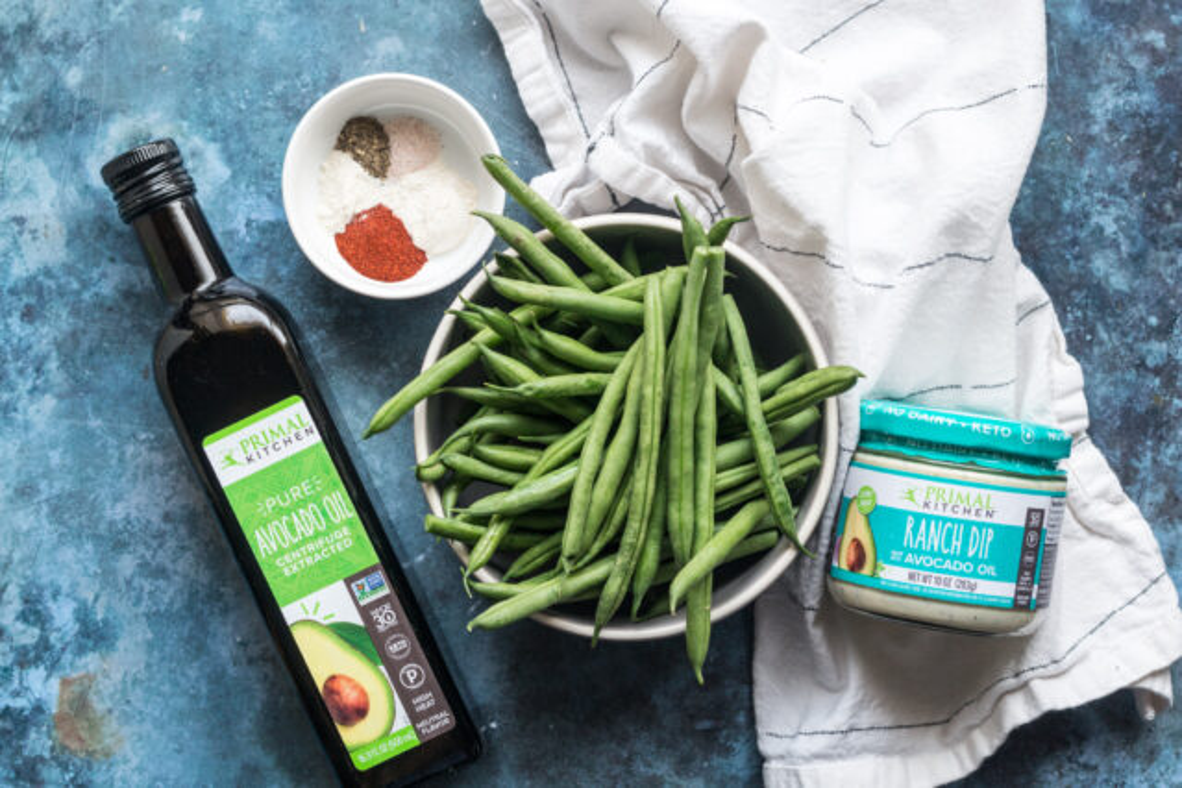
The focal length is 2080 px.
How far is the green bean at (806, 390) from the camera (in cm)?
74.9
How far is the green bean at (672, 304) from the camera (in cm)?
74.4
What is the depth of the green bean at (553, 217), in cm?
76.8
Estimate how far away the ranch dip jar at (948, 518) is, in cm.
76.2
